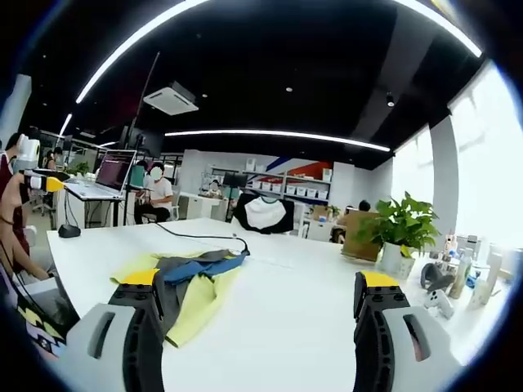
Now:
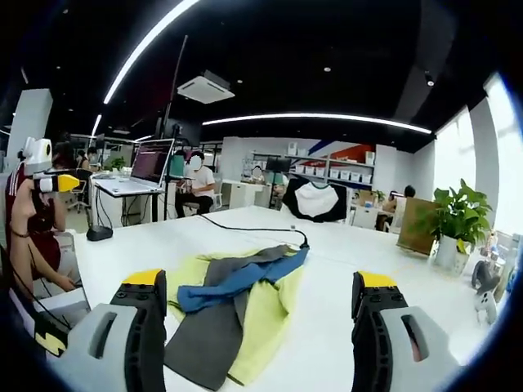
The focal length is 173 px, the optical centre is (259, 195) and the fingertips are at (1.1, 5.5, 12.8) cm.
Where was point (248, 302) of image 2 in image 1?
[188, 289]
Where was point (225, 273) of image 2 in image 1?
[171, 267]
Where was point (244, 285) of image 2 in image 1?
[185, 276]
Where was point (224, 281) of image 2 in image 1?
[169, 272]
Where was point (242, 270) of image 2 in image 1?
[185, 266]
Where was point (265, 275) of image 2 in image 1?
[204, 270]
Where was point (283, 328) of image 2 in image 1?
[214, 310]
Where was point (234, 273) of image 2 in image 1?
[178, 268]
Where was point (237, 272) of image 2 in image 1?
[181, 267]
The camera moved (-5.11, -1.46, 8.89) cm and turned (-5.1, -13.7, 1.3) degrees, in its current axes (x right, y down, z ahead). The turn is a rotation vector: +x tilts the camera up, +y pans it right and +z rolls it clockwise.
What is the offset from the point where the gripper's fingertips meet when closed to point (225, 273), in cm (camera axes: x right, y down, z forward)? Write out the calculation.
In image 1: (171, 267)
Lens distortion: too large to triangulate
Depth by eye ≈ 34.4 cm
Right of the camera ≈ -7.6 cm
Down from the camera ≈ 17.0 cm
From the fingertips = (right, down, depth) - fingertips = (-7.6, 17.0, 34.4) - (1.1, 5.5, 12.8) = (-8.7, 11.5, 21.6) cm
Between the fingers? no
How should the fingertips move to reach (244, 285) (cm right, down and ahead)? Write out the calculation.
In image 1: (185, 276)
Lens distortion: too large to triangulate
Depth by eye ≈ 30.0 cm
Right of the camera ≈ -2.9 cm
Down from the camera ≈ 17.5 cm
From the fingertips = (right, down, depth) - fingertips = (-2.9, 17.5, 30.0) - (1.1, 5.5, 12.8) = (-4.0, 12.0, 17.2) cm
Between the fingers? no
